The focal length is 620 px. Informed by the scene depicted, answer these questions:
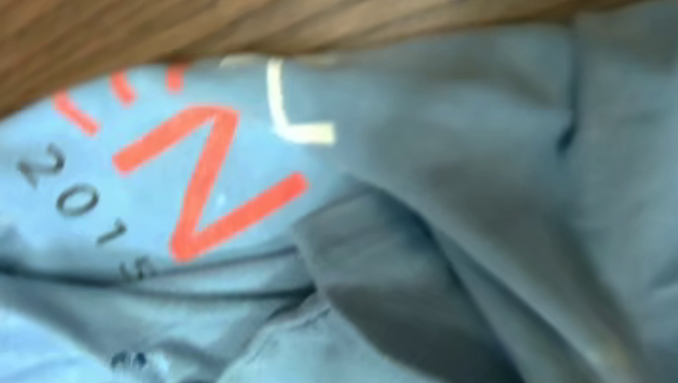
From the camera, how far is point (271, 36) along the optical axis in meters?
0.19

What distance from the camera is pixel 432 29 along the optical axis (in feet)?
0.58

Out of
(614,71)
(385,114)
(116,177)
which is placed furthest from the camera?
(116,177)

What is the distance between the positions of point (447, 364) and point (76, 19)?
6.42 inches

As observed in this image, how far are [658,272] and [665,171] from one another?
3.0 centimetres

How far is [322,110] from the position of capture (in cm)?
18.6

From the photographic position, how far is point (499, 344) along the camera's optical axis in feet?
0.63

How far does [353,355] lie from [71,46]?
13.7cm

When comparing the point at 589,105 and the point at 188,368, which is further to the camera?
the point at 188,368

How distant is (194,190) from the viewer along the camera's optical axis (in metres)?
0.20

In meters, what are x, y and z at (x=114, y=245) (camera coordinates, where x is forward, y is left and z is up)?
(0.218, 0.078, -0.019)

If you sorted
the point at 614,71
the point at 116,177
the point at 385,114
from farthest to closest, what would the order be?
1. the point at 116,177
2. the point at 385,114
3. the point at 614,71

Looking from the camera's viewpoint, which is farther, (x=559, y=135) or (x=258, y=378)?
(x=258, y=378)

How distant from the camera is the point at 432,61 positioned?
0.18 meters

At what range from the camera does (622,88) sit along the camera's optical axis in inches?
6.33

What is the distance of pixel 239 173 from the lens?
0.20 m

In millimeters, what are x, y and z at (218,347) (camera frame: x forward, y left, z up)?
(222, 43, -56)

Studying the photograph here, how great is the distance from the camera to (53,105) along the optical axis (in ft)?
0.68

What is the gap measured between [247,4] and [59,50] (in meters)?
0.07

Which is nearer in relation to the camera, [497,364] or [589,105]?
[589,105]

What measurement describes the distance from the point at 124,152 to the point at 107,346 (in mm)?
72

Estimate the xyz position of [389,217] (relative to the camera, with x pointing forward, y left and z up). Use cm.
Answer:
(19.7, -1.6, -0.8)

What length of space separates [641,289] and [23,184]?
0.20 m
